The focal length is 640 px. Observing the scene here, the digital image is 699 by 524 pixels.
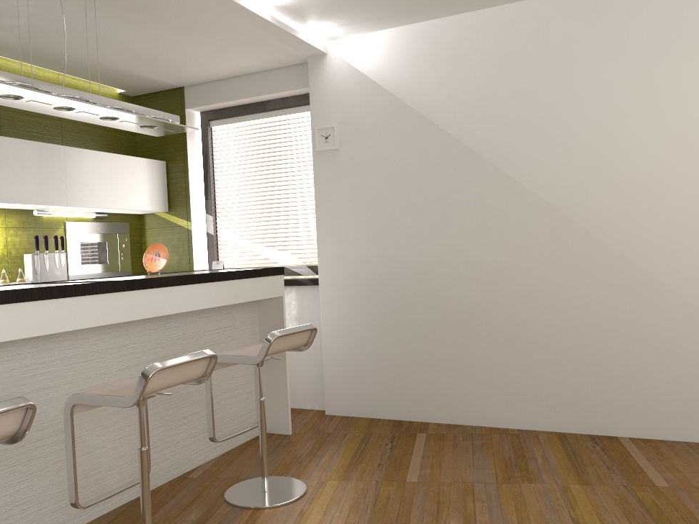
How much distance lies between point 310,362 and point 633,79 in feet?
9.70

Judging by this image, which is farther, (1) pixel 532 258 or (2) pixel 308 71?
(2) pixel 308 71

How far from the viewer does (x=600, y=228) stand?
12.9 ft

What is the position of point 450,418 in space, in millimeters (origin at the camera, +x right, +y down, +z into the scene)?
(690, 1072, 4377)

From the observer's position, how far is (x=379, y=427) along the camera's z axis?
4.38 metres

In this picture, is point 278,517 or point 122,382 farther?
point 278,517

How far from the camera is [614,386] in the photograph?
12.9 ft

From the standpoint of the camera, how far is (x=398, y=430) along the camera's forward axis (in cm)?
428

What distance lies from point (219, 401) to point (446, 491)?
1527 millimetres

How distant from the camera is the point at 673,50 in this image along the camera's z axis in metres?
3.73

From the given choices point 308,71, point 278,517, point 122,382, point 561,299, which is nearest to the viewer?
point 122,382

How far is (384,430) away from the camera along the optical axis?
169 inches

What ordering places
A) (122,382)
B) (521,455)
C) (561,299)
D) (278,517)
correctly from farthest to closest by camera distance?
(561,299) → (521,455) → (278,517) → (122,382)

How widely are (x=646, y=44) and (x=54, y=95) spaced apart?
3262 millimetres

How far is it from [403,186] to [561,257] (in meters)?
1.16

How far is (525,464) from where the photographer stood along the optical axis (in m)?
3.51

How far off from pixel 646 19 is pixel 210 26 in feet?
8.62

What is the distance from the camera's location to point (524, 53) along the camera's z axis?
408cm

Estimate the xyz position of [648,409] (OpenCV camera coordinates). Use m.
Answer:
(1.79, 0.88, 3.85)

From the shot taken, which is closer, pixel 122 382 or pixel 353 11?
pixel 122 382

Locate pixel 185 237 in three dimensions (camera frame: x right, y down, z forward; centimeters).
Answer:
(-140, -21, 542)

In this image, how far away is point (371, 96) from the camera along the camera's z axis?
453 centimetres

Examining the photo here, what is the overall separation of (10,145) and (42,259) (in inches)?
32.9
